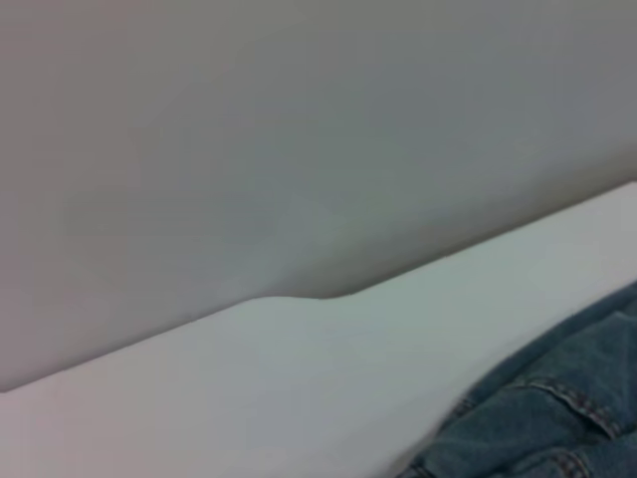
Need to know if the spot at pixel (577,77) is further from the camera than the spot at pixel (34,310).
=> yes
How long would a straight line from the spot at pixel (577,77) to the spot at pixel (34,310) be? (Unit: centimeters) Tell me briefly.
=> My estimate is 33.2 cm.
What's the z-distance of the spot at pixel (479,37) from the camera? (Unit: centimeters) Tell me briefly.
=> Somewhere near 31.5 cm.
